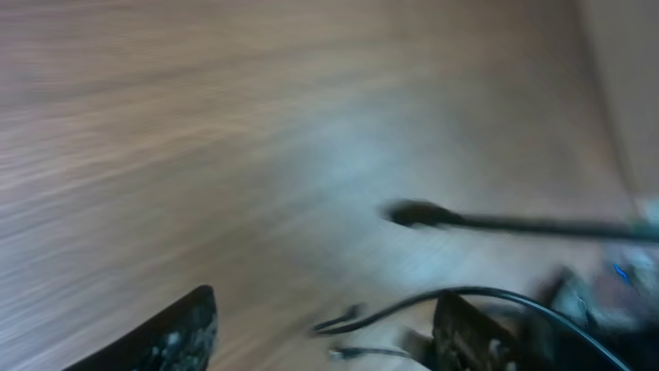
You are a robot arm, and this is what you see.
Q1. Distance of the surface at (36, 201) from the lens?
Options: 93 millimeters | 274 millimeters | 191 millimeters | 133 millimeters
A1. 191 millimeters

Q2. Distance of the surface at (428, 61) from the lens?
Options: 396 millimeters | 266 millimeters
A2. 396 millimeters

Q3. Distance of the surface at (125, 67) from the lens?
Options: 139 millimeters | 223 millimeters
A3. 223 millimeters

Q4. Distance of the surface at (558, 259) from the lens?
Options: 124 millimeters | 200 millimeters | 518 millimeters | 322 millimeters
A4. 518 millimeters

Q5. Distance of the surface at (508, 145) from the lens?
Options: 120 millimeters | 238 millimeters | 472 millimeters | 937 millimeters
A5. 472 millimeters

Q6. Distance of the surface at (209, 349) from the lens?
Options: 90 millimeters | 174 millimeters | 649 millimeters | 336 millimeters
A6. 90 millimeters

